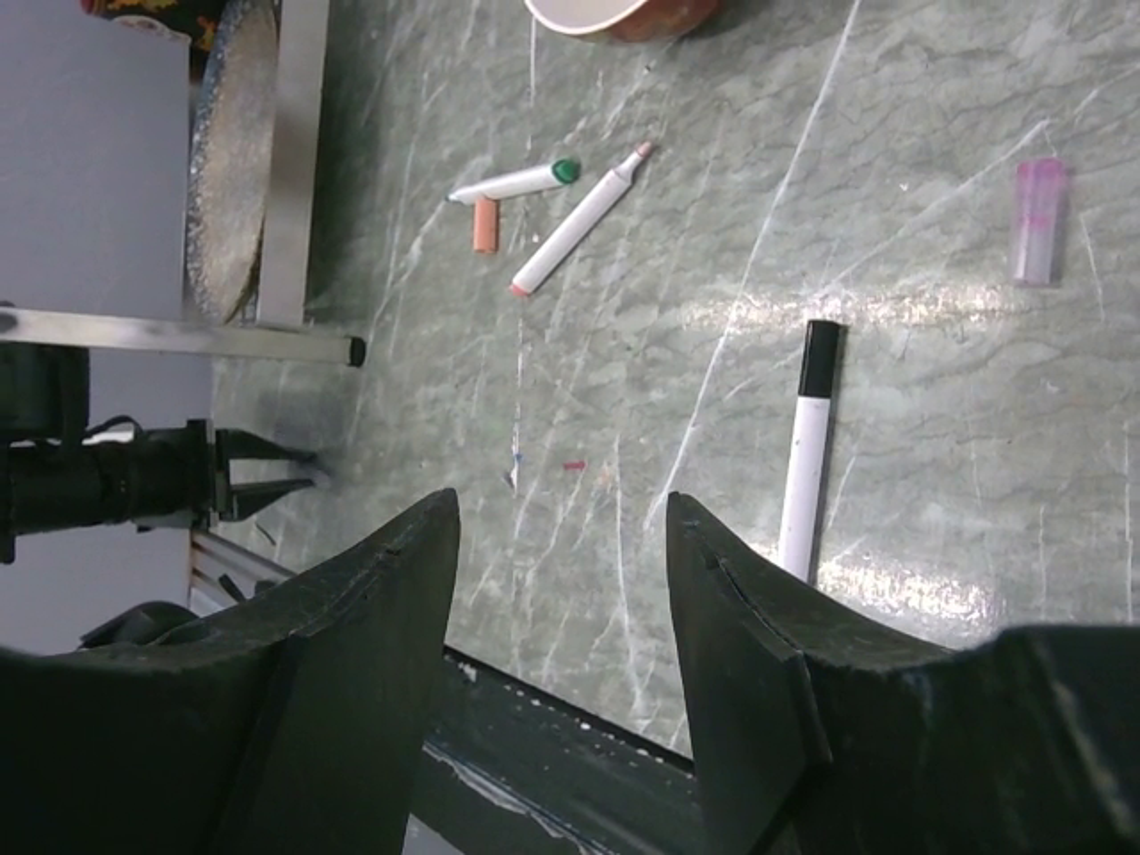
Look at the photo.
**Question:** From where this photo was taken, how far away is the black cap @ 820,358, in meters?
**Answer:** 0.273m

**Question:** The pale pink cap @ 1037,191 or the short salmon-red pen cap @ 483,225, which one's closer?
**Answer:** The pale pink cap

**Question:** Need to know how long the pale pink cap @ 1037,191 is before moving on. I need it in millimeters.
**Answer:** 42mm

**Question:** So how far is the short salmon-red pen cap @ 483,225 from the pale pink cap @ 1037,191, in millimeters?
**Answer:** 284mm

